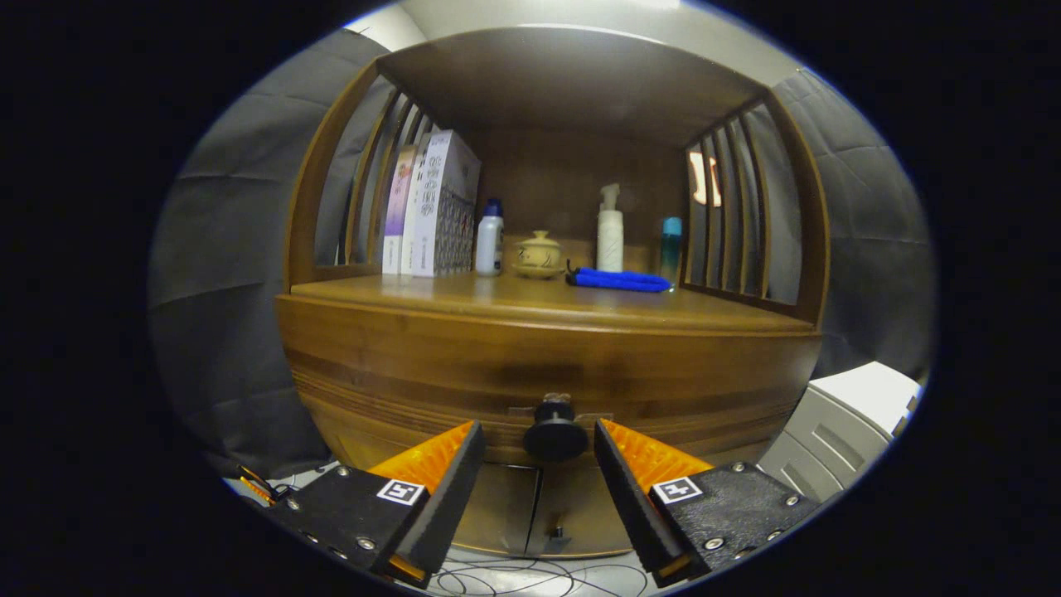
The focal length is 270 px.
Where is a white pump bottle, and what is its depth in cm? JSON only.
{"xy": [610, 230], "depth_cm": 42.1}
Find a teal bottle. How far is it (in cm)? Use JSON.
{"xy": [670, 246], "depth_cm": 41.5}
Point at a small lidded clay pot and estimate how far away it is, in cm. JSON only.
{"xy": [538, 254], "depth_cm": 39.3}
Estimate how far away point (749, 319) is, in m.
0.190
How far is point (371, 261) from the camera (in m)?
0.329
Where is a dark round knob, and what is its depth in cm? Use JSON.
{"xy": [554, 433], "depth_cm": 13.1}
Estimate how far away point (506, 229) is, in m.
0.502
